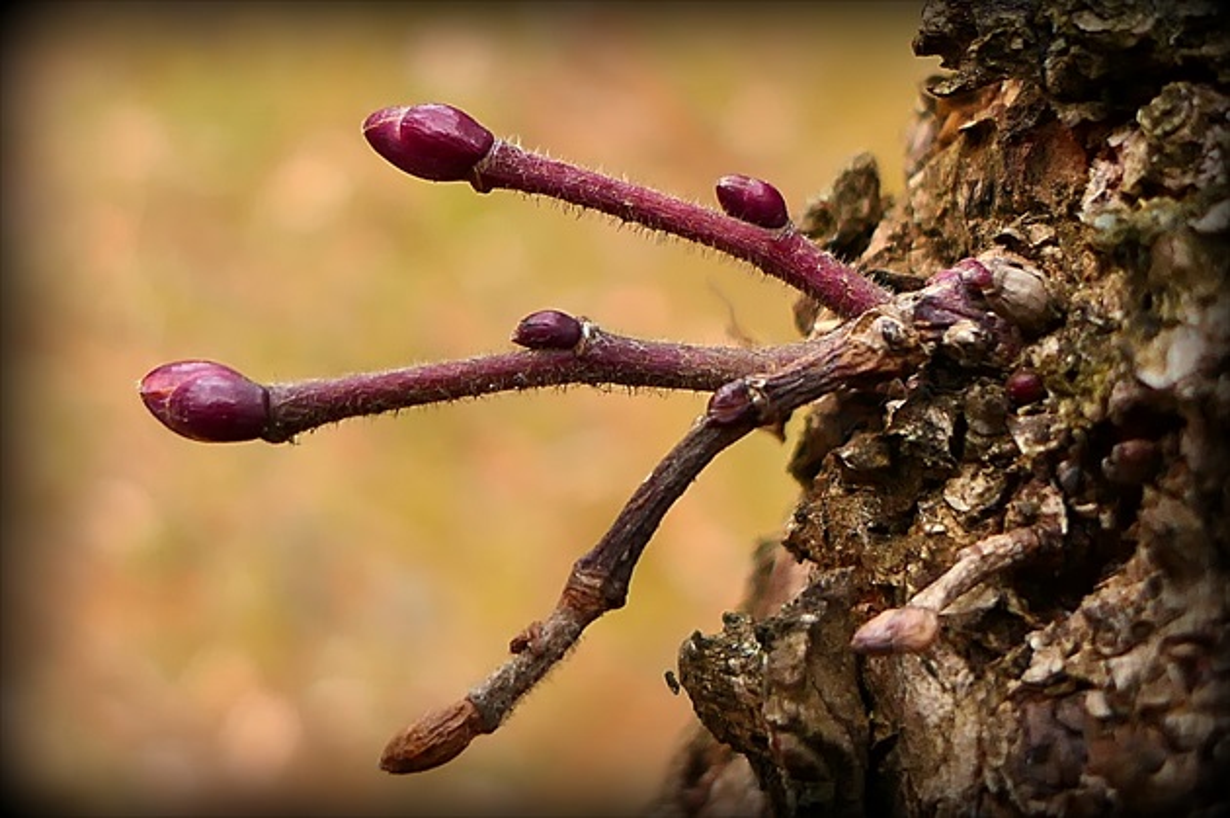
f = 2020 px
> Tell me how far into the scene the branch fork sits, measured from the camera. [centimetres] Round it. Just the number.
11
> Guess how far the magenta flower bud at (x=430, y=141) is from the lens. [centimetres] Round it. Just the number.
11
